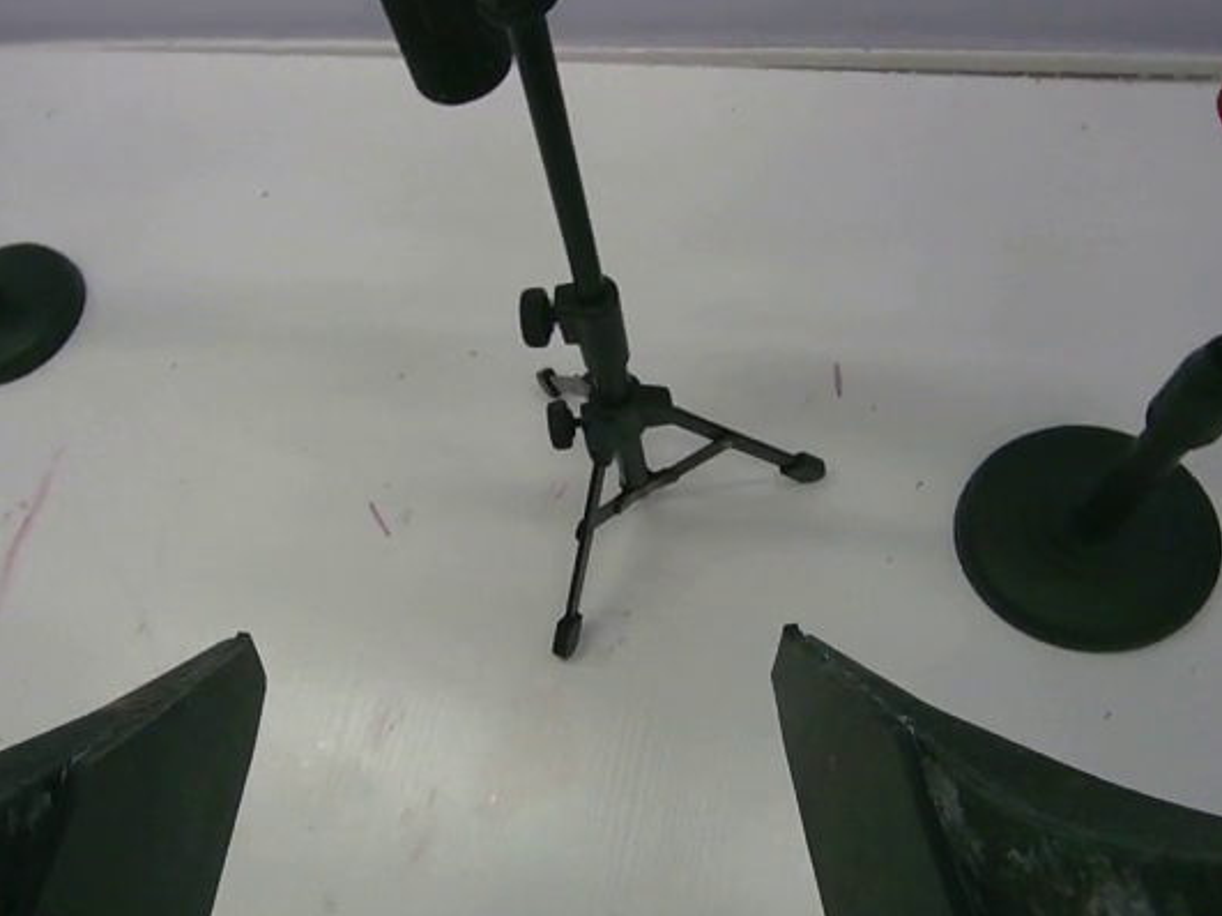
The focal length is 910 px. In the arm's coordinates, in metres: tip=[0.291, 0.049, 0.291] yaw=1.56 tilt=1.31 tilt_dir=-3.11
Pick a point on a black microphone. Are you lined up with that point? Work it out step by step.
Black microphone: at (459, 54)
Where the gripper would land, going straight down: (660, 844)
Offset right in the image ≈ -0.026 m
Offset up in the image ≈ 0.197 m
Image right, in the arm's axes = (cos(yaw), sin(yaw)) = (cos(1.56), sin(1.56)) = (0.011, 1.000)
Image up, in the arm's axes = (-sin(yaw), cos(yaw)) = (-1.000, 0.011)
Move = offset right × image right + offset up × image up = -0.026 × (0.011, 1.000) + 0.197 × (-1.000, 0.011) = (-0.197, -0.024) m
Target = tip + move = (0.291, 0.049) + (-0.197, -0.024) = (0.094, 0.025) m
Length of the move = √((-0.197)² + (-0.024)²) = 0.198 m
Lined up (within 0.02 m)? 0.198 ≥ 0.02, so no
